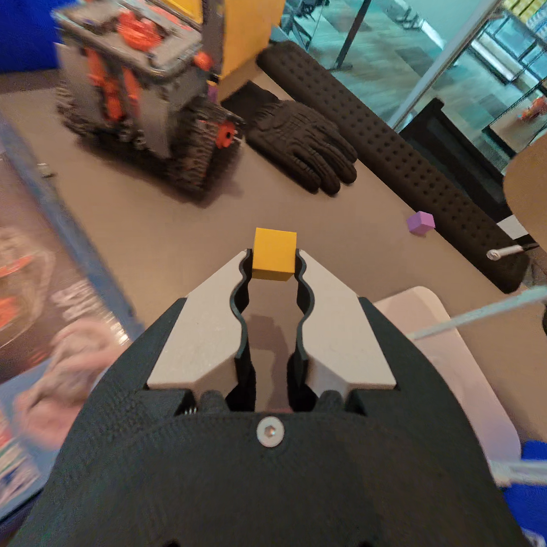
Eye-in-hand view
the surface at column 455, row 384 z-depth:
280 millimetres
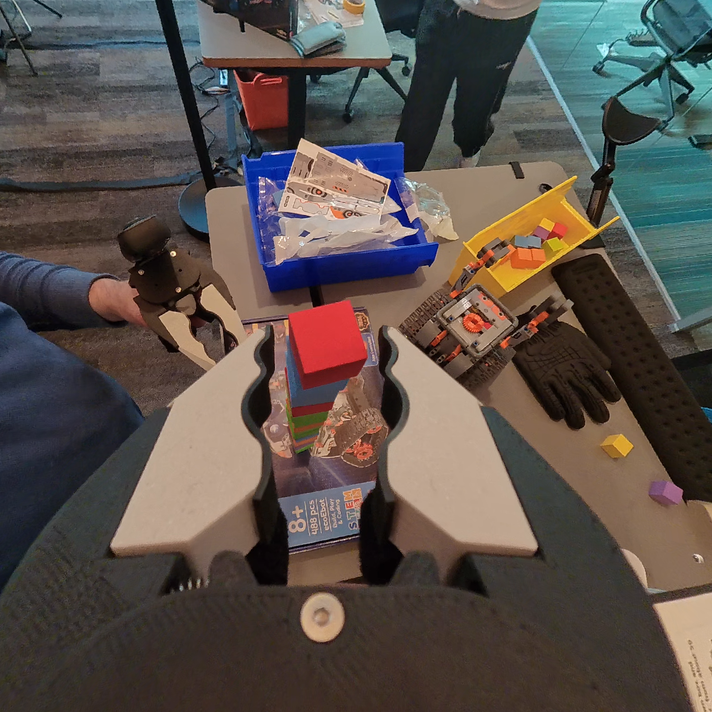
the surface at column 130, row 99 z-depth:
2091 millimetres
